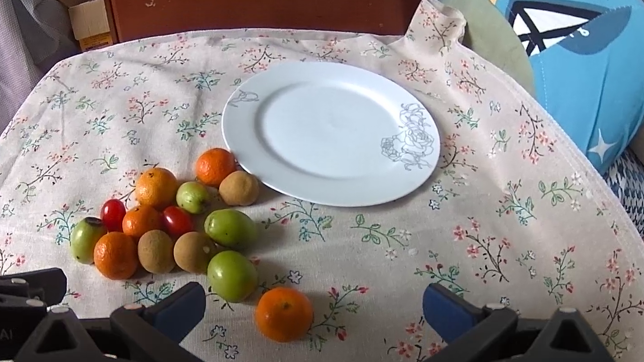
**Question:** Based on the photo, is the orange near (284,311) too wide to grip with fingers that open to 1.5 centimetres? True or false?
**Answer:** True.

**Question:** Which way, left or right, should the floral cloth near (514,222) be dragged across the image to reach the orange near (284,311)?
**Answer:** Left.

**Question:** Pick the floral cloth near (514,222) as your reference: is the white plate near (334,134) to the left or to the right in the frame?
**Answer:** Left.

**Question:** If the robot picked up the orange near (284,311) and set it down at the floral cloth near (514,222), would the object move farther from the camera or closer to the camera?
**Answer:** Farther.

